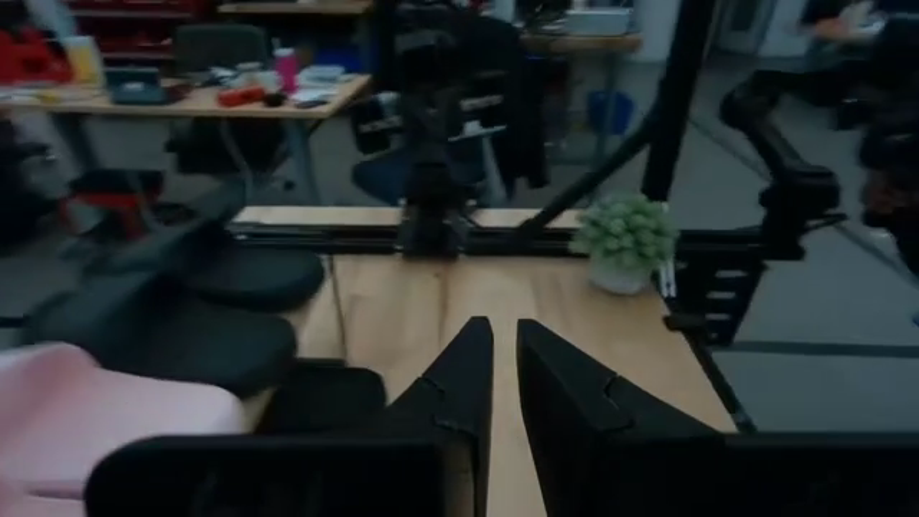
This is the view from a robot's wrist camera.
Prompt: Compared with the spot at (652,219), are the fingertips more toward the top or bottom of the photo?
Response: Bottom.

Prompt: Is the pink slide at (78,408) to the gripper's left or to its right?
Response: left

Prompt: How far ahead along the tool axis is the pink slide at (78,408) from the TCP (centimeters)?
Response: Roughly 15.6 centimetres.

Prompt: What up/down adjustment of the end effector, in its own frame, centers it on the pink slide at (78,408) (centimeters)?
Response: 13.9 centimetres down.

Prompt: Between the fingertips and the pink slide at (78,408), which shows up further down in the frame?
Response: The pink slide at (78,408).

